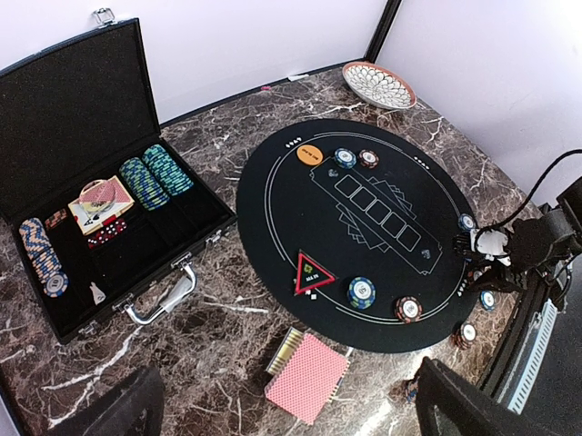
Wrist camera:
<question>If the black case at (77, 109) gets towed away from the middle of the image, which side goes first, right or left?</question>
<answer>Left</answer>
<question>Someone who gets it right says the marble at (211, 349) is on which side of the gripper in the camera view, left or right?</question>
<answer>Left</answer>
